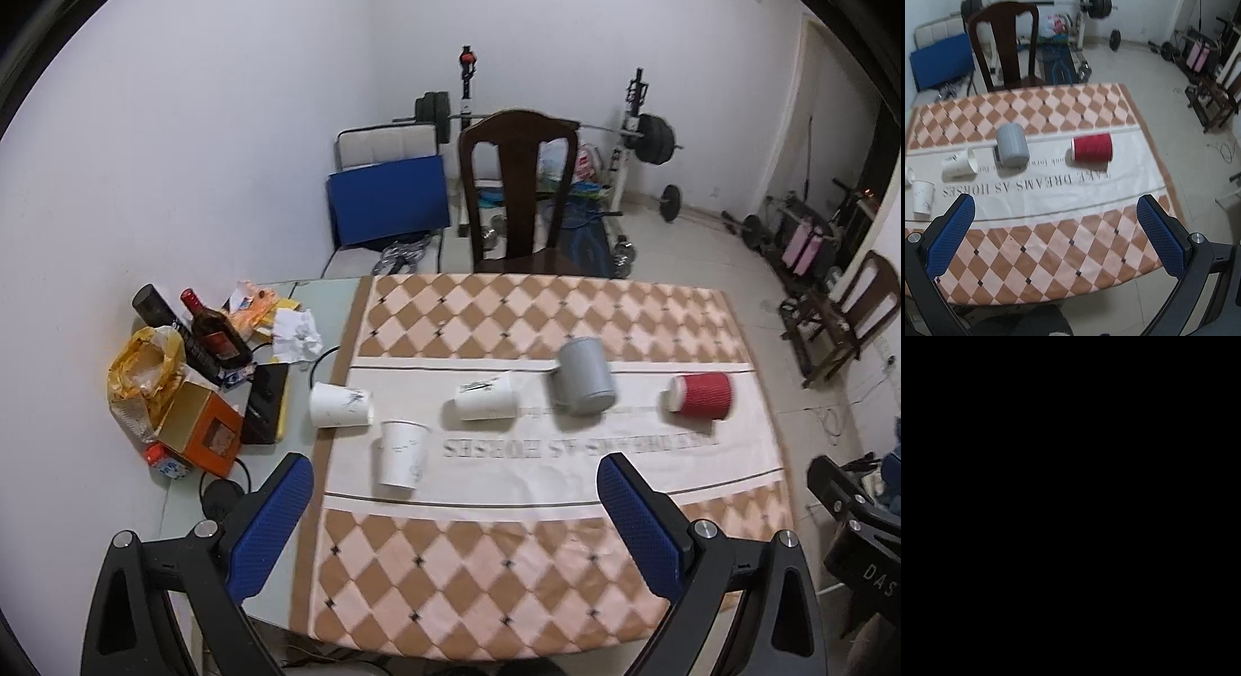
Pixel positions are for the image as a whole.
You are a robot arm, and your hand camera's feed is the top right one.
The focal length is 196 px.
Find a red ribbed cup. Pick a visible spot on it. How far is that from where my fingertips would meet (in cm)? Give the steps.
Where the fingertips would meet: at (1056, 193), depth ≈ 12.9 cm
Red ribbed cup: at (1092, 147), depth ≈ 51.1 cm
Forward = object depth - fingertip depth = 51.1 - 12.9 = 38.2 cm
Right of the fingertips ≈ 10.0 cm
Down from the fingertips ≈ -1.5 cm
Total distance = √(forward² + right² + down²) = √(38.2² + 10.0² + (-1.5)²) = 39.5 cm
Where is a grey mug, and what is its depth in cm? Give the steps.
Pixel: (1012, 146)
Edges: (1007, 123), (1013, 168)
Span in the image = √((1013 - 1007)² + (168 - 123)²) = 45 px
True span ≈ 12.4 cm
Distance from the camera = focal length × true span / span in the image = 196 × 12.4 / 45 = 54.0 cm
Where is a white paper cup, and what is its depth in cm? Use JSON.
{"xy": [960, 165], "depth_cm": 47.1}
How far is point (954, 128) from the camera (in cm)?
60.3
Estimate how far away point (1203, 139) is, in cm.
156.9
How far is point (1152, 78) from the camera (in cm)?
203.8
